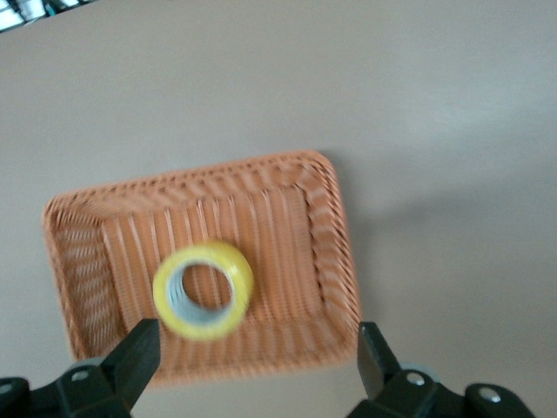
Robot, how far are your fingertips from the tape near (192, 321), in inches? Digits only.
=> 10.7
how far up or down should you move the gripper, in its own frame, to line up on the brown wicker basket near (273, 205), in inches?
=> up 1.9
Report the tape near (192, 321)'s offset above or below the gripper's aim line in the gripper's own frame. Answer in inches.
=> down 3.6
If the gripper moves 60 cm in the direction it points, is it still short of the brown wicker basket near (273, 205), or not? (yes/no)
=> no
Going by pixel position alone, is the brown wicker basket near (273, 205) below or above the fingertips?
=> above
